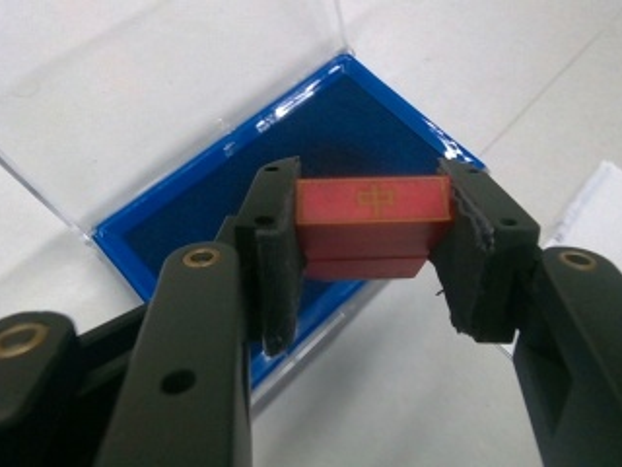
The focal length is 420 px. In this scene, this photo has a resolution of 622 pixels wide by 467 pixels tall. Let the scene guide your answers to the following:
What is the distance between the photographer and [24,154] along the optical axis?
0.629ft

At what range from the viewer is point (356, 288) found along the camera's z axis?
15.1cm

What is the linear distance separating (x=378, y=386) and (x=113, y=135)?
0.157m

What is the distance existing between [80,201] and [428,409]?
16.2cm

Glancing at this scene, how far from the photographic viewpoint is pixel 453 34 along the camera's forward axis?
0.721ft

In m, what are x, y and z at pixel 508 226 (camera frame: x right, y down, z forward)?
(0.037, -0.001, 0.077)

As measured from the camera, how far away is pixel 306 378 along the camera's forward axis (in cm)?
15.4

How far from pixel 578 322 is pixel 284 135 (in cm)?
13.9

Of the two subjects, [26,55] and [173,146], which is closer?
[173,146]

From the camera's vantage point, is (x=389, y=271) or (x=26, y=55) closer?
(x=389, y=271)

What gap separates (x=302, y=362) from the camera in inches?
6.14

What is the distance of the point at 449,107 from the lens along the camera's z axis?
7.92 inches

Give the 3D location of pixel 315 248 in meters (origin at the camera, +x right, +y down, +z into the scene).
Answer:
(0.001, 0.004, 0.103)

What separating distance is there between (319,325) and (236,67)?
0.137 metres

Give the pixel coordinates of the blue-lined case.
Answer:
(220, 207)

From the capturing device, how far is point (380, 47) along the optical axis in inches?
8.50

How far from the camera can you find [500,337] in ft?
0.285
